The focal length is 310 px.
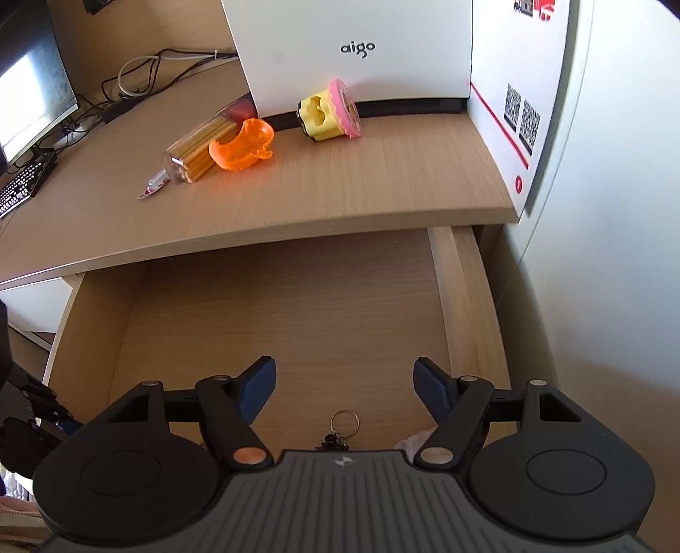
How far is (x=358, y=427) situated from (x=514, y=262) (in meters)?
0.178

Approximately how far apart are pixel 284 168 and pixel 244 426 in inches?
8.56

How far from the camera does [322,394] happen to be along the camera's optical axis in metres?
0.258

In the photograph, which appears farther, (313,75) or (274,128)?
(274,128)

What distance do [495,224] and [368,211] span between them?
101mm

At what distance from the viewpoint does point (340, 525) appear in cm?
3.9

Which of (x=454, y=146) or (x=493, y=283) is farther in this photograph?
(x=493, y=283)

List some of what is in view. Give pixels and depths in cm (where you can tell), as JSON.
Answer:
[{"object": "key ring", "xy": [345, 421]}, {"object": "desk", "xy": [340, 187], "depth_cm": 21.7}]

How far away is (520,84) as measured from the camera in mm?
138

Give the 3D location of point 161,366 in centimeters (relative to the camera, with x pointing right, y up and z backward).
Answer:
(-19.7, -8.8, -29.0)

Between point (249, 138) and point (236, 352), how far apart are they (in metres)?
0.196

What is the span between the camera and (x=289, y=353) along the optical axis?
0.927 feet

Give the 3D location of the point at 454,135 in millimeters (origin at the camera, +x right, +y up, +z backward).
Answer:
(95, 129, -239)

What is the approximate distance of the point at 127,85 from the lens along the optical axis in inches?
20.24

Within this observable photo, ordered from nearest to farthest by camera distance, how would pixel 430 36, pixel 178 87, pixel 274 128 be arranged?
pixel 430 36
pixel 274 128
pixel 178 87

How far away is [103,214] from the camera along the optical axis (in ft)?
0.872

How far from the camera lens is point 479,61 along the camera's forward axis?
0.194 metres

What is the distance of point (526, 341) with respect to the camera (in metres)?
0.200
